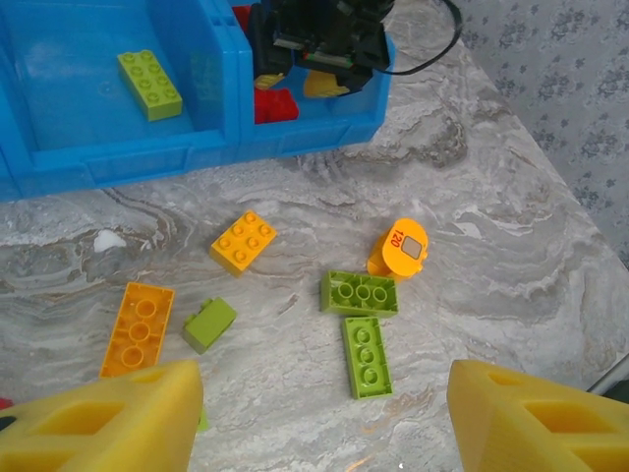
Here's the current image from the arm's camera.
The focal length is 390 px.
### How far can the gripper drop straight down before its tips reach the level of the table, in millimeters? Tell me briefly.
I'd estimate 208 millimetres.

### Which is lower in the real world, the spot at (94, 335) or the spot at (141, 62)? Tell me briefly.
It's the spot at (94, 335).

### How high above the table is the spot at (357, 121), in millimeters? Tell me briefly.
Its height is 55 millimetres.

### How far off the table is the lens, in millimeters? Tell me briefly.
The camera is at 300 millimetres.

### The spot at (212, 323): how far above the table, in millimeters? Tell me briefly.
It's 31 millimetres up.

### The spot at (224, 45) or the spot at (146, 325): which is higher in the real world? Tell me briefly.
The spot at (224, 45) is higher.

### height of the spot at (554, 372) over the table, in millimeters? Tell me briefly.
It's 0 millimetres up.

